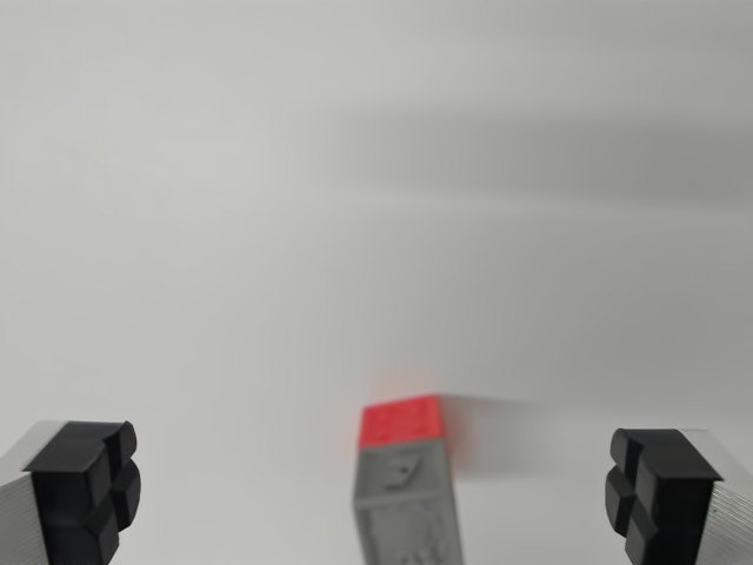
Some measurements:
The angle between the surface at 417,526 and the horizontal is 2 degrees.
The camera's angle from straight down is 16 degrees.
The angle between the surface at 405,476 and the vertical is 1 degree.
